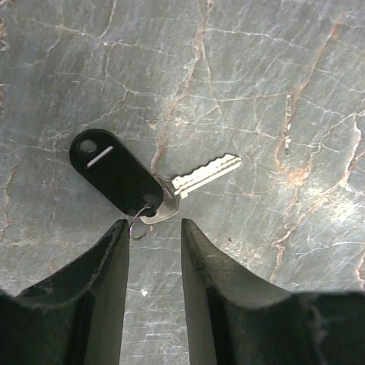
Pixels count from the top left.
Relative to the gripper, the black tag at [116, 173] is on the left.
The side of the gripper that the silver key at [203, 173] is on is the right.
